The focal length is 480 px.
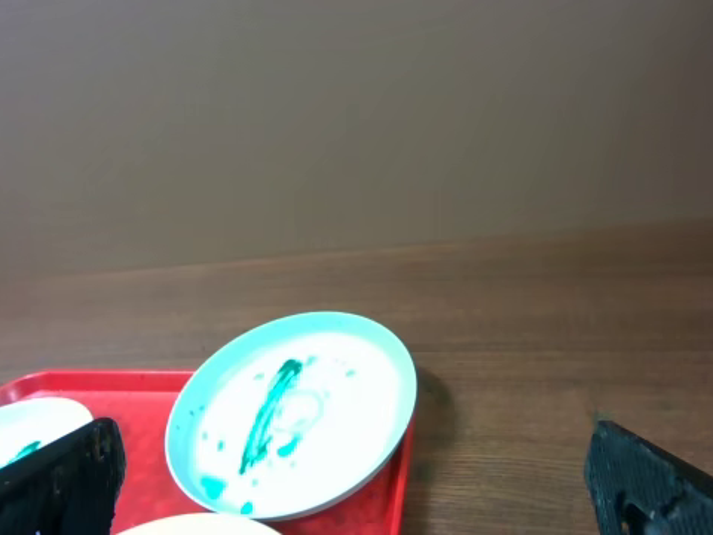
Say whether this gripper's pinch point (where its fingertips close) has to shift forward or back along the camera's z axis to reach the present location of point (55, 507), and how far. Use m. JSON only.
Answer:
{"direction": "back", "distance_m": 0.021}

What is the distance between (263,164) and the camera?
617 millimetres

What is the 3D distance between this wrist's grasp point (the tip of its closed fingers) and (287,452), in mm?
257

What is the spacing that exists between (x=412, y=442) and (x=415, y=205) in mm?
343

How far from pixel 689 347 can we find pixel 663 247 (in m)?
0.181

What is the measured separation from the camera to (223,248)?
684 millimetres

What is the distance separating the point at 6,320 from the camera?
0.644m

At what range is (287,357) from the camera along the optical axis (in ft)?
1.342

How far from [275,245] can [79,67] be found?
330 mm

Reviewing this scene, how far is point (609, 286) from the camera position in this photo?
46.9 cm

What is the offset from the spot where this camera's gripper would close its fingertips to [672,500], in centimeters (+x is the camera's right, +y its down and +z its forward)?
(4.7, 0.0, -2.4)

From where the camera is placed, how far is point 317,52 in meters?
0.544

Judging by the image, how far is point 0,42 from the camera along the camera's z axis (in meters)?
0.595

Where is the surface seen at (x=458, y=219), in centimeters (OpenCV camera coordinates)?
(12.9, -6.1, 61.1)

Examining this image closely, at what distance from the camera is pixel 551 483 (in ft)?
0.939

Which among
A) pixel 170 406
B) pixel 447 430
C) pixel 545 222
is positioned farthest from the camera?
pixel 545 222

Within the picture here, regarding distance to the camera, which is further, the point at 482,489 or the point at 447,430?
the point at 447,430

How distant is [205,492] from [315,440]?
0.078m

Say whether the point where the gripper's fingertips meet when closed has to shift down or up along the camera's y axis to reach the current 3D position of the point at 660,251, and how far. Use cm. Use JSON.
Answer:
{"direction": "up", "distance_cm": 5.1}

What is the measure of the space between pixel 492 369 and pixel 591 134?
31.7cm

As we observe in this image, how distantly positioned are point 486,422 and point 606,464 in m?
0.264

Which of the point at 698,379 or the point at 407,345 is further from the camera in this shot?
the point at 407,345

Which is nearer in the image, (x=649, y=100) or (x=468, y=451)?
(x=468, y=451)

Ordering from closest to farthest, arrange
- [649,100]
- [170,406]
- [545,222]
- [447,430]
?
[447,430]
[170,406]
[649,100]
[545,222]

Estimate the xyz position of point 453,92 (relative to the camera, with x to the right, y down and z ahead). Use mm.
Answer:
(110, -197, 541)

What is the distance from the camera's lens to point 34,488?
0.227 ft

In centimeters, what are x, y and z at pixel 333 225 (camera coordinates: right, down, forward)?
(-3.0, -5.6, 64.1)
